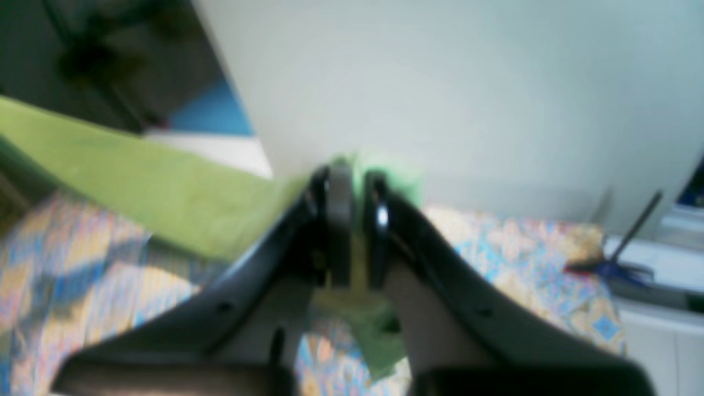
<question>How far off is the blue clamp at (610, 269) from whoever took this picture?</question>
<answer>0.459 meters</answer>
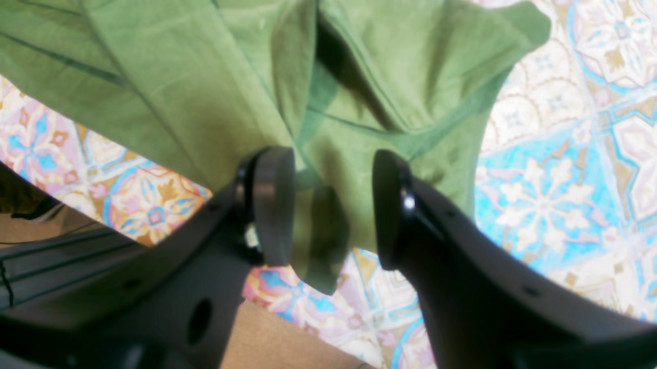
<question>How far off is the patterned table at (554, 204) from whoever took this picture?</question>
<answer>0.189 meters</answer>
